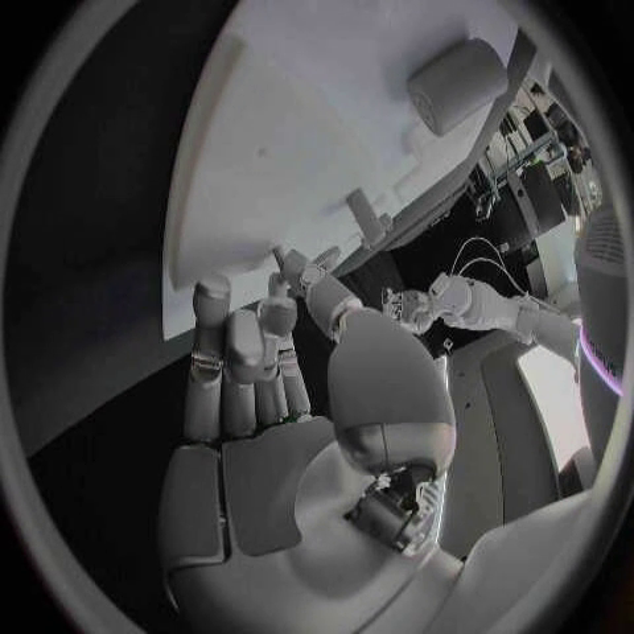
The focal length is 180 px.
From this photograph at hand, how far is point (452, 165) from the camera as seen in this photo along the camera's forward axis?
0.209 m

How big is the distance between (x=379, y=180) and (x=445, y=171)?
202mm

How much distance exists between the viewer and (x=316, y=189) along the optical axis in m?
0.100

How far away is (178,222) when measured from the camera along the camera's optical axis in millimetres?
62

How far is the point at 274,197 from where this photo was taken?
0.084m

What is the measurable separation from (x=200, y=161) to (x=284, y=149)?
3.5 cm

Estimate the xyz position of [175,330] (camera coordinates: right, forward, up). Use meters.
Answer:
(-0.149, 0.160, -0.012)

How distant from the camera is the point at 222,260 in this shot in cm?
10.0

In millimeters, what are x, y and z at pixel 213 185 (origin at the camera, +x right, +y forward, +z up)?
(-38, 55, 40)

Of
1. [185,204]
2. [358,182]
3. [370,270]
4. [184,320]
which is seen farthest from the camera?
[370,270]

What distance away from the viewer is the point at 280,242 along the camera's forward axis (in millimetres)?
131

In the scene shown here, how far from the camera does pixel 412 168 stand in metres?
0.164

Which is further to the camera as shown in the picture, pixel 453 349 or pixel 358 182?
pixel 453 349

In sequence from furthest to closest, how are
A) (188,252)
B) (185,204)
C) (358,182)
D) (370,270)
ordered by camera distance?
(370,270), (358,182), (188,252), (185,204)

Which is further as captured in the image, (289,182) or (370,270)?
(370,270)

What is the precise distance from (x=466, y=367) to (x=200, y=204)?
3.448 m

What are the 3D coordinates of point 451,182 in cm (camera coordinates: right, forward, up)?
(37.8, 34.5, 29.4)

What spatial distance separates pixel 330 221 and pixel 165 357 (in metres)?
0.274

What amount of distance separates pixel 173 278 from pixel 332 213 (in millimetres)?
127

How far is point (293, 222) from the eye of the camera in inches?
4.69

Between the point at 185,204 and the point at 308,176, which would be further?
the point at 308,176

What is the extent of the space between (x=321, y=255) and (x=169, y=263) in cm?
21.4

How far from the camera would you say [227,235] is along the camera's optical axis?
84 mm
